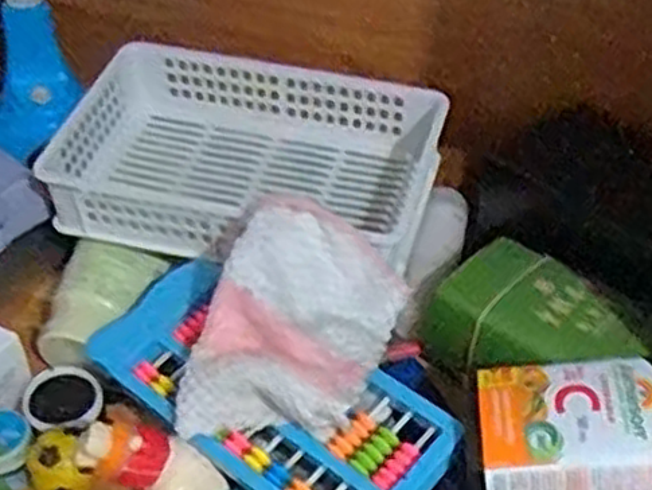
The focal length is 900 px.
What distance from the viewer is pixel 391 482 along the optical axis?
43.6 cm

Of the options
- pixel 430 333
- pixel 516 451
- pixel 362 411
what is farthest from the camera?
pixel 430 333

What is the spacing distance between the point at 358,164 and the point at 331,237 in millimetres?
138

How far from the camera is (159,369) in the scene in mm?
518

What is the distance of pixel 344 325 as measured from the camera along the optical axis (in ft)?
1.62

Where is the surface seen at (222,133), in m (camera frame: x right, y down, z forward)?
(-0.073, -0.077, 0.656)

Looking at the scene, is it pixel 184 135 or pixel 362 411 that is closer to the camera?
pixel 362 411

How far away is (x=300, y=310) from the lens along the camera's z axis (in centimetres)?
47.6

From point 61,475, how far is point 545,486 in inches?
10.24

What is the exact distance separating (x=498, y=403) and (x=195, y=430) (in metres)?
0.16

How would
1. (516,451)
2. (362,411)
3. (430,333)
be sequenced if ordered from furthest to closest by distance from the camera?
(430,333)
(362,411)
(516,451)

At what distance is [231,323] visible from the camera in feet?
1.55

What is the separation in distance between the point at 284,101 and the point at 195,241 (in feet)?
0.43

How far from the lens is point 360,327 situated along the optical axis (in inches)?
19.73

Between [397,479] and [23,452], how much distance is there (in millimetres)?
213

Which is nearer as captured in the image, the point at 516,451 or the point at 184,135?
the point at 516,451

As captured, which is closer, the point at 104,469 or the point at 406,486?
the point at 406,486

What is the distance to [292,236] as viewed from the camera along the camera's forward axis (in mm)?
494

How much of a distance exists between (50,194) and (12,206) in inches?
0.95

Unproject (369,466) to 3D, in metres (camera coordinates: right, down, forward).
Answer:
(0.022, 0.112, 0.450)

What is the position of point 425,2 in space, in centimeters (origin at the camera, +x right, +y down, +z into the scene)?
(7.4, -17.6, 68.8)

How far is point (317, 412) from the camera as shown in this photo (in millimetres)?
440

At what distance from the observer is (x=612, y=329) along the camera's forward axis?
507 millimetres
